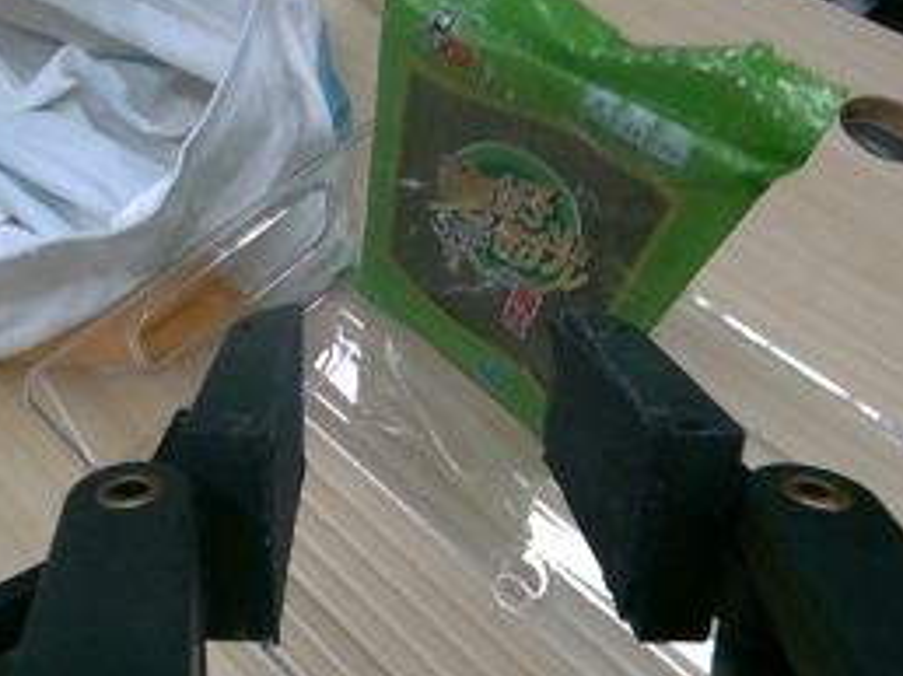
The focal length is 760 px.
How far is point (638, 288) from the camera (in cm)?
20.4
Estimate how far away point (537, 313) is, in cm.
23.8
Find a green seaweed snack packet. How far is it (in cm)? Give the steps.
Location: (582, 152)
Endpoints: (386, 21), (699, 269)
Size in the image = √((699 − 386)² + (269 − 21)²) = 399 px
Real size ≈ 10.5 cm
Distance = focal length × real size ÷ size in the image = 760 × 10.5 ÷ 399 = 20.0 cm
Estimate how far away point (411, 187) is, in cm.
24.4
